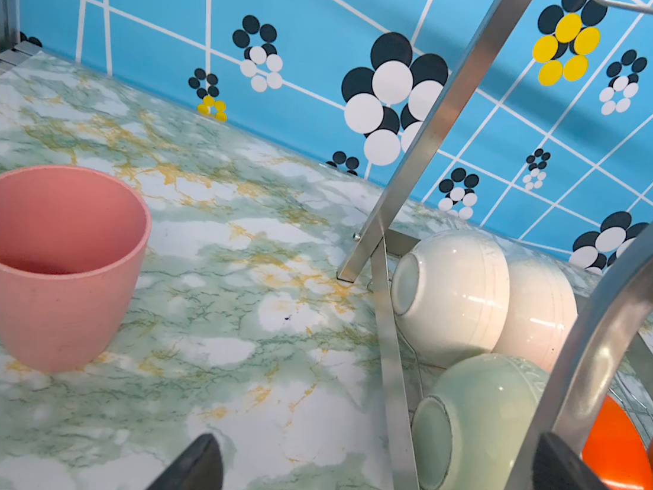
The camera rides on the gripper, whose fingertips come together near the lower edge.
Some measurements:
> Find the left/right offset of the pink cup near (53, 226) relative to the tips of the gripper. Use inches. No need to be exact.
Left by 8in.
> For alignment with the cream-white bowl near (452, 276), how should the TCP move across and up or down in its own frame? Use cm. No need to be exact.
Right by 7cm; down by 8cm.
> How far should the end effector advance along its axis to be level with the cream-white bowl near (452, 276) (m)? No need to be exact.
0.20m.
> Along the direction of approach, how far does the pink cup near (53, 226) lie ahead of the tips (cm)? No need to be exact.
16cm.
